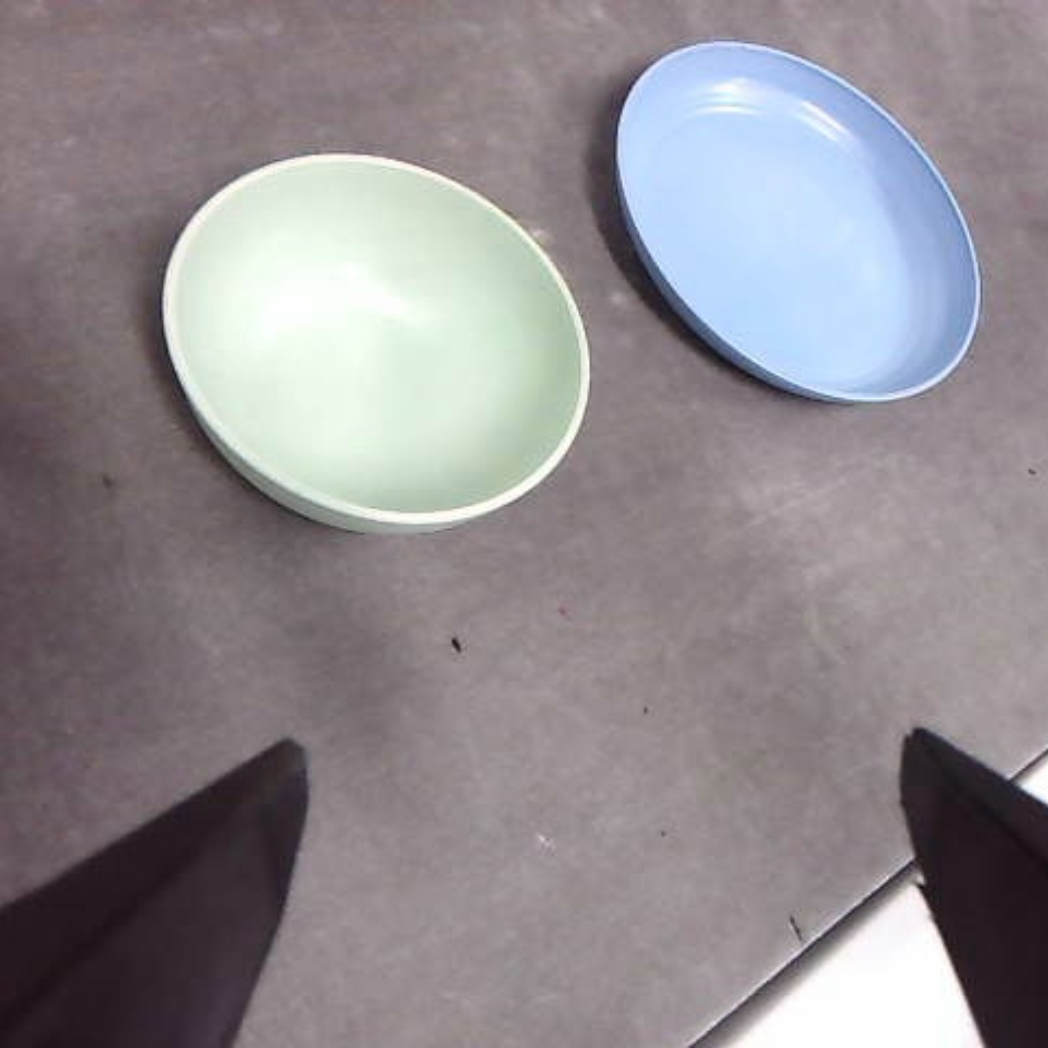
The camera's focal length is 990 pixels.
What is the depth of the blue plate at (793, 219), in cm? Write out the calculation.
Physical span ≈ 20.0 cm
Edge pixels: (644, 74), (945, 375)
Apparent span = √((945 − 644)² + (375 − 74)²) = 426 px
Depth = focal length × physical span ÷ apparent span = 990 × 20.0 ÷ 426 = 46.5 cm
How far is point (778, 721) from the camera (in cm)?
38.9
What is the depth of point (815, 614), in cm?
41.6
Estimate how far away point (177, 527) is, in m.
0.32
